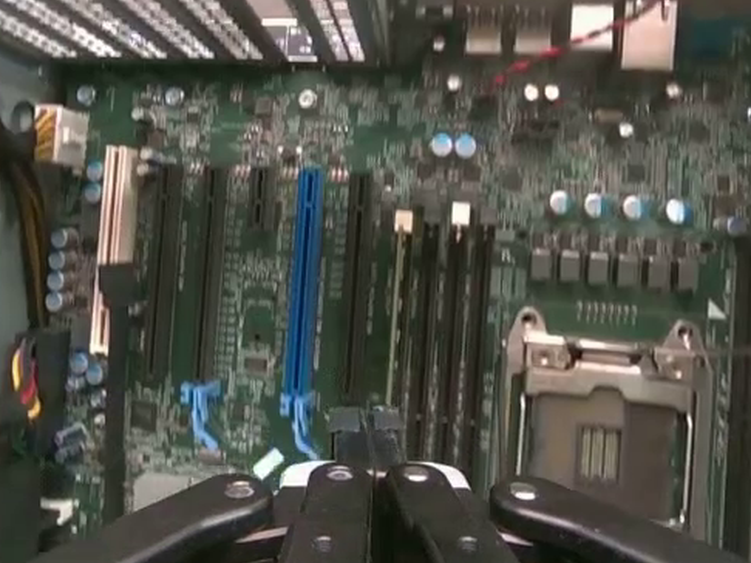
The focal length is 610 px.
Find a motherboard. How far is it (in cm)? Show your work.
Pixel: (444, 248)
Opposite edges: (50, 280), (736, 290)
Size in the image = √((736 − 50)² + (290 − 280)²) = 686 px
Physical size ≈ 27.2 cm
Depth = focal length × physical size / size in the image = 610 × 27.2 / 686 = 24.2 cm
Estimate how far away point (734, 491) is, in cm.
21.7
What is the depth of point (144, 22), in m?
0.213
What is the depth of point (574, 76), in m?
0.235
